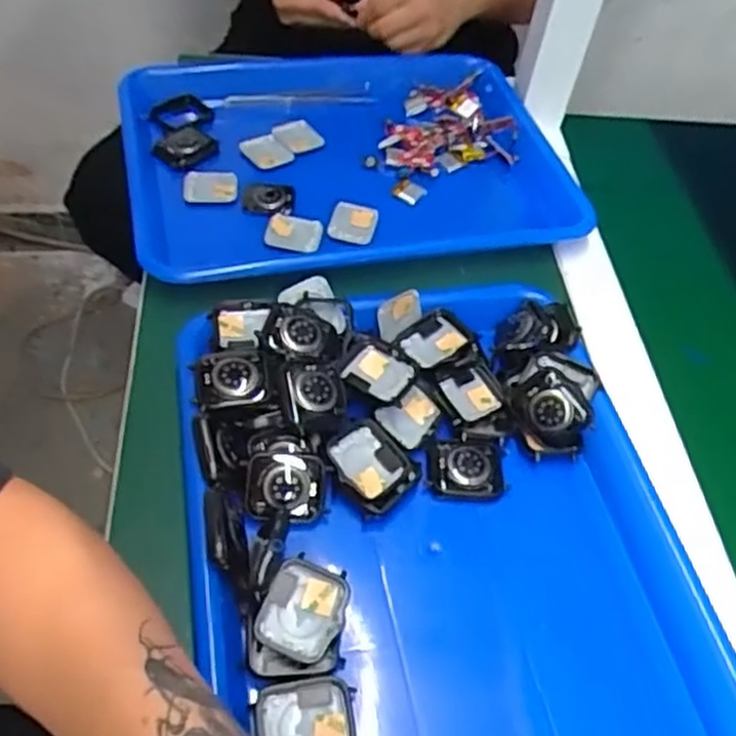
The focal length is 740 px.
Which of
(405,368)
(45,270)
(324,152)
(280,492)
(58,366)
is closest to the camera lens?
(280,492)

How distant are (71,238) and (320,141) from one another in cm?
102.0

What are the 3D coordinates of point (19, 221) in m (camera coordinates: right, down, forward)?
(-0.664, -0.279, 1.420)

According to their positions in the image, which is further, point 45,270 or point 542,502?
point 45,270

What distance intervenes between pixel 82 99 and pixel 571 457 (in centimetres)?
123.2

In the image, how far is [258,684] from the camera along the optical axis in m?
0.343

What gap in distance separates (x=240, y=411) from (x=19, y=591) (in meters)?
0.145

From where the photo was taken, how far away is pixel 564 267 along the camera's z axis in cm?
56.1

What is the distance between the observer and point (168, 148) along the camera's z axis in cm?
57.5

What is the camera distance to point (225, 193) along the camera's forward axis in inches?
21.71

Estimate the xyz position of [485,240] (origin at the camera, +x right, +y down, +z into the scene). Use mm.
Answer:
(83, -91, 529)

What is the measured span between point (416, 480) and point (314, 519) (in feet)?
0.203

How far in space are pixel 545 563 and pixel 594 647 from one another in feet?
0.159

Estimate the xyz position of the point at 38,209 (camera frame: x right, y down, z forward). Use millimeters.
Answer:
(-623, -300, 1407)

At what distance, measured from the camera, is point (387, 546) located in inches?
15.87

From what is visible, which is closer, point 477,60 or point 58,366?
point 477,60

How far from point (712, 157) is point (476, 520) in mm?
522

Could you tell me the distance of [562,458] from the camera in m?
0.437

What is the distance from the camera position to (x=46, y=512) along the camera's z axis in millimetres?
343

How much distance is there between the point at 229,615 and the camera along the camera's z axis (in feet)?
1.186

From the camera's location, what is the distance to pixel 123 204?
92.9 centimetres

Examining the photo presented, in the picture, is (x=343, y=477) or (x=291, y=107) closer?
(x=343, y=477)

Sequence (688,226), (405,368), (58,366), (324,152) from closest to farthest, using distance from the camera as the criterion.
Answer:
(405,368), (324,152), (688,226), (58,366)
